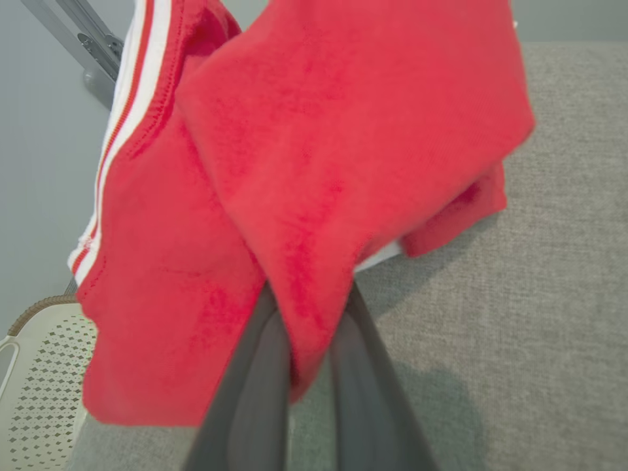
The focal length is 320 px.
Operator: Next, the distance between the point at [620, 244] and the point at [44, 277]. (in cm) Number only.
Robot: 63.3
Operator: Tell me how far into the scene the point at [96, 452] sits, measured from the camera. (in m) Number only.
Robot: 0.138
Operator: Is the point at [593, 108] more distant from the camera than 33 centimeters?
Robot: no
